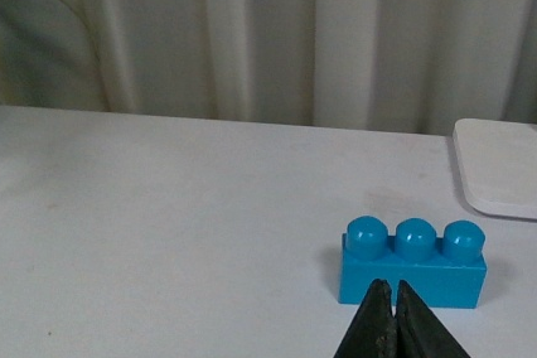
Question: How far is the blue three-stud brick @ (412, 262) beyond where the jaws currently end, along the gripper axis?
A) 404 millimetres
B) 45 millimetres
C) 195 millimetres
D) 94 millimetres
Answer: C) 195 millimetres

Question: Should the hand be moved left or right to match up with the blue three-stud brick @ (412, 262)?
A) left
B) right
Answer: B) right

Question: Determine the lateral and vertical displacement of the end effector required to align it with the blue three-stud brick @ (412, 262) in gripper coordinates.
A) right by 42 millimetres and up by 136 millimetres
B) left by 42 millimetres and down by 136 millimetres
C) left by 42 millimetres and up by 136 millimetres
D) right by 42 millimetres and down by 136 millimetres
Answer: D) right by 42 millimetres and down by 136 millimetres

